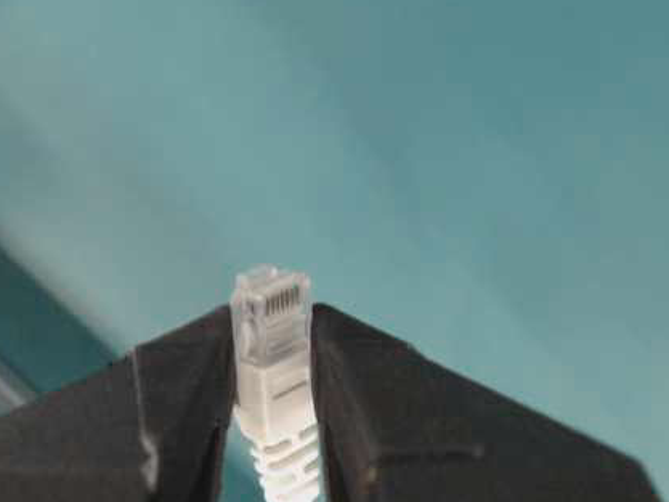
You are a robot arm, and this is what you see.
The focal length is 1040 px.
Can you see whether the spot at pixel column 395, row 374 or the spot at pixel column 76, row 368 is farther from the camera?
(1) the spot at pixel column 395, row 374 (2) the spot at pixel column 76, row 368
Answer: 2
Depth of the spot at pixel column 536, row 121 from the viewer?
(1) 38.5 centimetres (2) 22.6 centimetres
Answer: 2
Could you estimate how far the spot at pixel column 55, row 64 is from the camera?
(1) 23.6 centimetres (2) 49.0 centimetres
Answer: 1
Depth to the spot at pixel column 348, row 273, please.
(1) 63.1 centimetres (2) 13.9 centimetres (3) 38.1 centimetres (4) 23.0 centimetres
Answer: 4
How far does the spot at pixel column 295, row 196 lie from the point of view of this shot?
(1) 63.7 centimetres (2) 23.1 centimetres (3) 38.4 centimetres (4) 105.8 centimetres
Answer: 2
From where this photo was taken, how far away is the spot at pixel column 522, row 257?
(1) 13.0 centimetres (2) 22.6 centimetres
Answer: 2
